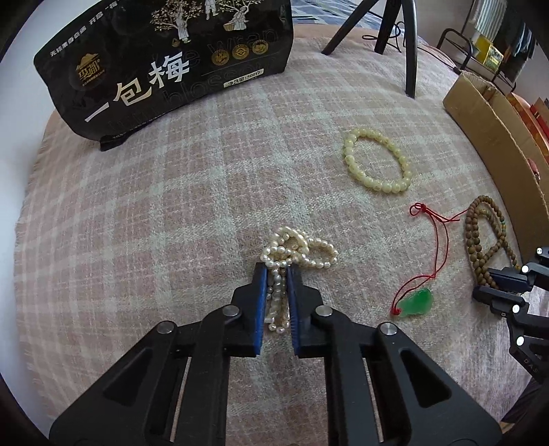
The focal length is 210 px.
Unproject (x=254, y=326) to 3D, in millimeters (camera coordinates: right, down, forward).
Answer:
(-8, 43, 73)

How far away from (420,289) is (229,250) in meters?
0.130

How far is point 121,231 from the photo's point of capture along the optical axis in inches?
5.04

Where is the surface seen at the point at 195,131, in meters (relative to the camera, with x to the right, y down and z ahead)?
(-0.068, -0.072, 0.162)

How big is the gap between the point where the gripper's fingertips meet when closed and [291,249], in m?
0.019

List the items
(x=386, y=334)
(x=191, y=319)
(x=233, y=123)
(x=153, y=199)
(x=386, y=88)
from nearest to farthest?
(x=386, y=334) → (x=191, y=319) → (x=153, y=199) → (x=233, y=123) → (x=386, y=88)

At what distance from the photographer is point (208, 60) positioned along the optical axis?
0.148 meters

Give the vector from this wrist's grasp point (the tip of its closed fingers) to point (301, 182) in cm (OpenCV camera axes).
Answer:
(1.8, -5.8, 1.2)

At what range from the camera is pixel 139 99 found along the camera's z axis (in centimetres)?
14.2

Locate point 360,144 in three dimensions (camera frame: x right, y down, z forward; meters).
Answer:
(0.069, -0.058, 0.156)

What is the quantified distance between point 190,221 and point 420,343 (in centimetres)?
17.8

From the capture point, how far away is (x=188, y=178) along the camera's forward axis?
0.473ft

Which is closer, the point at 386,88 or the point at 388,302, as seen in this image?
the point at 388,302

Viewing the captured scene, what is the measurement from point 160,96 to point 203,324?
191mm

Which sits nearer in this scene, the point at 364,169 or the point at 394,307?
the point at 394,307

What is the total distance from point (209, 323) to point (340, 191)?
11.4 centimetres

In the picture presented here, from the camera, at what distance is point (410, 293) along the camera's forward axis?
0.364 feet

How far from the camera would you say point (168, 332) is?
0.062 meters

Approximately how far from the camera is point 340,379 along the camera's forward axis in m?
0.045

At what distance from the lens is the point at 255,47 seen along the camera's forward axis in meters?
0.153

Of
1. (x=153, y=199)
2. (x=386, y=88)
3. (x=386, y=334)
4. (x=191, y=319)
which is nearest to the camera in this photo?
(x=386, y=334)

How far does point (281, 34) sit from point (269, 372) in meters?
0.273

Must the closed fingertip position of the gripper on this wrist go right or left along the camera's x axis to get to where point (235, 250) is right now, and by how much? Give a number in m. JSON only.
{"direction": "left", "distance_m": 0.024}

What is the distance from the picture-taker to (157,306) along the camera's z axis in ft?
0.360

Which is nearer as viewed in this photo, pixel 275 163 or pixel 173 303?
pixel 173 303

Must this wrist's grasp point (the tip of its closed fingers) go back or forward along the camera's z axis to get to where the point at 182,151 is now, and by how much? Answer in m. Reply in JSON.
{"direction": "forward", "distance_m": 0.024}

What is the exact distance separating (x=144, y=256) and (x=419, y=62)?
49.2 cm
